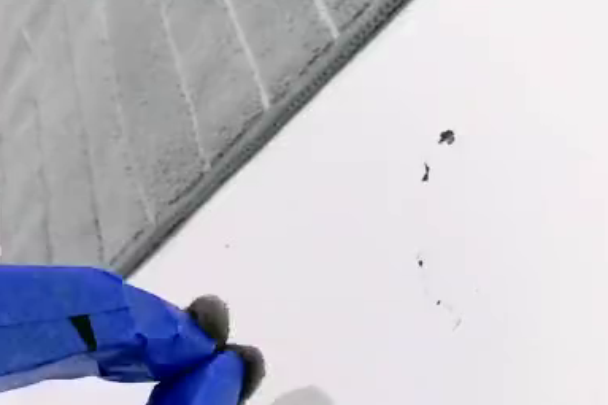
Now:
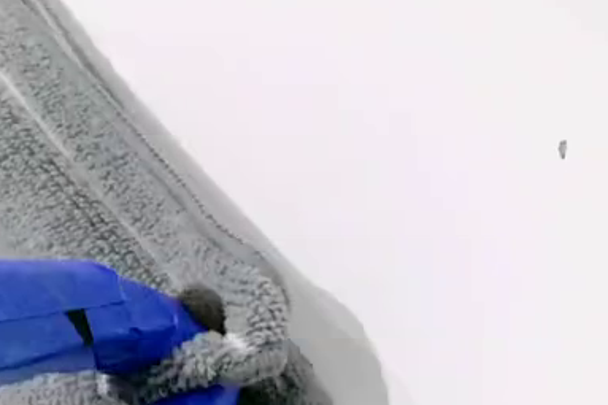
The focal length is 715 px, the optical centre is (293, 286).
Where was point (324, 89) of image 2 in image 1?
out of view
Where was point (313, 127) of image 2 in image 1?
out of view
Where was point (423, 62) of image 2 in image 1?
out of view
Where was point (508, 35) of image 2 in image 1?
out of view
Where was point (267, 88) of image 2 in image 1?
out of view
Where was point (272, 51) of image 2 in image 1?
out of view
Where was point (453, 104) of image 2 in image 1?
out of view
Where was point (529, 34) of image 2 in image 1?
out of view
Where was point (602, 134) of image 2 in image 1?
out of view
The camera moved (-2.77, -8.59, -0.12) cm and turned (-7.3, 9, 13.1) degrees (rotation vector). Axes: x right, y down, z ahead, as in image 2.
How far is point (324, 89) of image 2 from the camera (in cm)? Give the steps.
Same point in image 1: out of view, so can't triangulate
Estimated depth ≈ 12.8 cm
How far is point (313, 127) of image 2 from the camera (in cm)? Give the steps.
Same point in image 1: out of view, so can't triangulate
Estimated depth ≈ 12.9 cm
